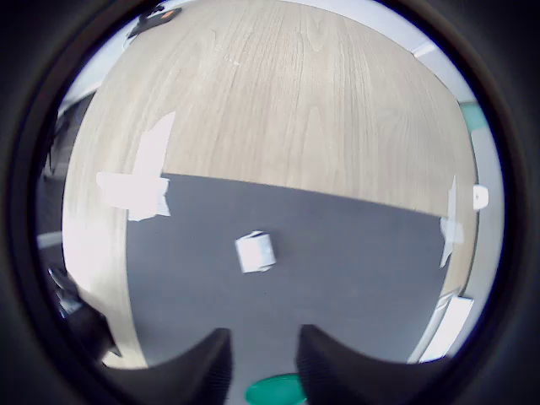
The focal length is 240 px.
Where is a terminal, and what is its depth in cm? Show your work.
Location: (255, 251)
Edge pixels: (250, 234), (260, 271)
Apparent size = √((260 − 250)² + (271 − 234)²) = 38 px
Real size ≈ 2.9 cm
Distance = focal length × real size / apparent size = 240 × 2.9 / 38 = 18.3 cm
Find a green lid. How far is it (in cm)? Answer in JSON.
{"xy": [278, 390], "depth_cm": 18.4}
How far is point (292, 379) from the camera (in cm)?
18.5
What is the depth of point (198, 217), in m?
0.179
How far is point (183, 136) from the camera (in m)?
0.178
